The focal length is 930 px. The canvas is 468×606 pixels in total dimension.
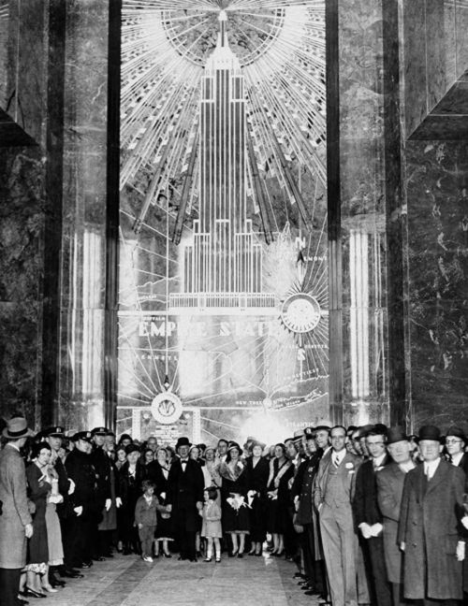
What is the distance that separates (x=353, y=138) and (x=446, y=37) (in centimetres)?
393

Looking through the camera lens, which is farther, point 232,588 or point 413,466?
point 232,588

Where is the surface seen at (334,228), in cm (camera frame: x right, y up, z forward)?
(164, 121, 1515)

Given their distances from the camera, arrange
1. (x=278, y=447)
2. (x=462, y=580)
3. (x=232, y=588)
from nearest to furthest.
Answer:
(x=462, y=580) < (x=232, y=588) < (x=278, y=447)

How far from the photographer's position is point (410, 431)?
13.2m

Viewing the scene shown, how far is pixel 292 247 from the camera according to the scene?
15.3 m

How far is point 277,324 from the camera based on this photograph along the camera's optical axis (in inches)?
593

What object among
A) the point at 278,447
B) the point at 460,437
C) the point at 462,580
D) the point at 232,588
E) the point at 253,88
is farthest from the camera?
the point at 253,88

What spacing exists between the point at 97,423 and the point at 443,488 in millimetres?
8682

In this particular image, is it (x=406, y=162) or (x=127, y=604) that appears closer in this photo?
(x=127, y=604)

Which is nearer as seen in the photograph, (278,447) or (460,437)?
(460,437)

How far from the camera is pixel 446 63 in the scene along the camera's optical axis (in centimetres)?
1133

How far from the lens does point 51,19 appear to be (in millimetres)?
14750

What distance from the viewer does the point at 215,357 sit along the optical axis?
15.1 meters

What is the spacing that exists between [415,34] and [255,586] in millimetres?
7886

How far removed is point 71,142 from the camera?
50.2ft

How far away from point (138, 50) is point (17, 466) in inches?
387

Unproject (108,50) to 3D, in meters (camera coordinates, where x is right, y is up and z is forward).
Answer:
(-2.10, 4.21, 15.55)

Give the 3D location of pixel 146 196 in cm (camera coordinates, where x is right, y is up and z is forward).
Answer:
(-146, 177, 1549)

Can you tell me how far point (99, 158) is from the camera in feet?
50.3

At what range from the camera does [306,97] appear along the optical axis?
15617mm

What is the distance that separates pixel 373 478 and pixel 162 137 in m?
9.33

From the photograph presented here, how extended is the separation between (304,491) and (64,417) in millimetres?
6034
